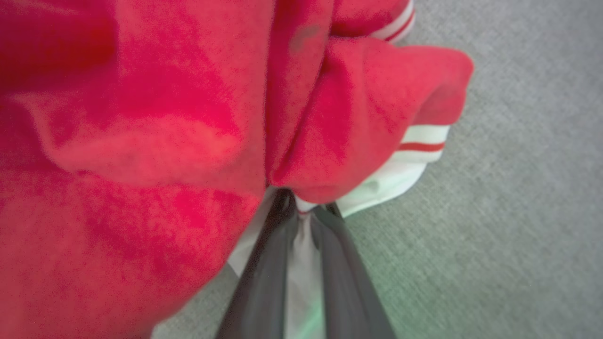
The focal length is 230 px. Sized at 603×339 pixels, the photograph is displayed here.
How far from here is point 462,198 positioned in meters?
0.092

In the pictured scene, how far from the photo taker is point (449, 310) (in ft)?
0.296

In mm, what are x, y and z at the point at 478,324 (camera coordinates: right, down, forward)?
(74, 65, 90)

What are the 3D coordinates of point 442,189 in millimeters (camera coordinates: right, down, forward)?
(57, 9, 92)

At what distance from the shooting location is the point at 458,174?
92mm

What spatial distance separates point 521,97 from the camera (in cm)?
9.5

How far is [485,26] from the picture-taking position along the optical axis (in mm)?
97

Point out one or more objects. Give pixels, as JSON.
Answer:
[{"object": "garment", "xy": [141, 156]}]

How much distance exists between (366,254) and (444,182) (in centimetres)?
4.3

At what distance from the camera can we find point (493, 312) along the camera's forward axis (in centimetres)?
9.0

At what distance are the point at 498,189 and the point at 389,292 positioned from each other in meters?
0.062

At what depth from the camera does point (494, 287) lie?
91 mm

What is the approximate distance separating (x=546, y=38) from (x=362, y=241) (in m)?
0.126

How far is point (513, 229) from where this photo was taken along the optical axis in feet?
0.301
